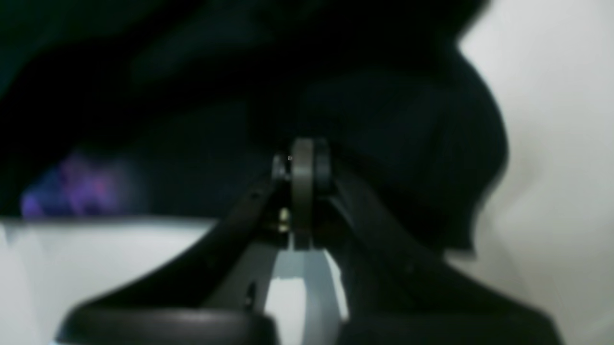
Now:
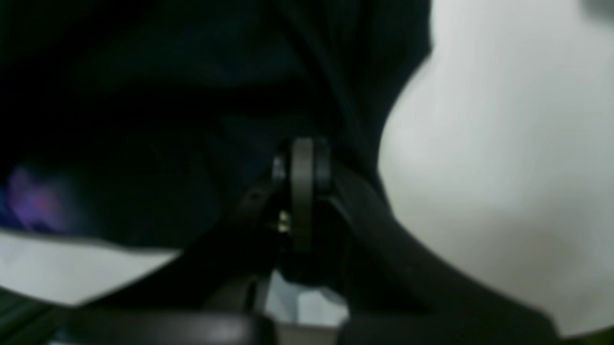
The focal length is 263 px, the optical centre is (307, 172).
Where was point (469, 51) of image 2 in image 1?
[532, 198]
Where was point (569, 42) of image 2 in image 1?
out of view
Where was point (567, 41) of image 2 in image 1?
out of view
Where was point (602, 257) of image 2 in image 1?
out of view
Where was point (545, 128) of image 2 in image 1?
out of view
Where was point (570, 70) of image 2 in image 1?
out of view
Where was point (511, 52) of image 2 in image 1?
[593, 196]
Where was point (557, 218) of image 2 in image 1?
out of view
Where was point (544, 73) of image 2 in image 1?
out of view
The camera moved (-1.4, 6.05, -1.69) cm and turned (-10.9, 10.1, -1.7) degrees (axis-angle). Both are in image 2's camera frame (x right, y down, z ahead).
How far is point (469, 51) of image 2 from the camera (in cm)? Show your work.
In image 1: (532, 198)
Lens distortion: small
Without the rotation = (532, 198) rotated by (10.9, -10.1, 1.7) degrees = (461, 153)
Disparity in y = 153 - 51 = 102 px
Pixels from centre = 153 - 172 = -19 px
Depth = (focal length · move down - pixels from centre · move ahead) / disparity = (263 · 6.05 - (-19) · (-1.69)) / 102 = (1591.15 - 32.11) / 102 = 1559.04 / 102 = 15.3 cm
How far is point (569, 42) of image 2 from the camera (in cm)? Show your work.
In image 1: out of view, so can't triangulate
Depth by eye ≈ 15.2 cm
